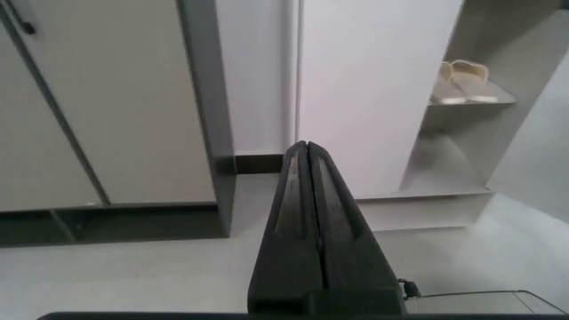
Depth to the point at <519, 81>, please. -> 61.3 cm
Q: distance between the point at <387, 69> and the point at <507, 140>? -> 36.0 cm
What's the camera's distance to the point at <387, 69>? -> 50.9 cm
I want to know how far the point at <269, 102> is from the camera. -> 83.1 cm
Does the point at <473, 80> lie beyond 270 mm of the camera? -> Yep
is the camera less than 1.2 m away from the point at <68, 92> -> Yep
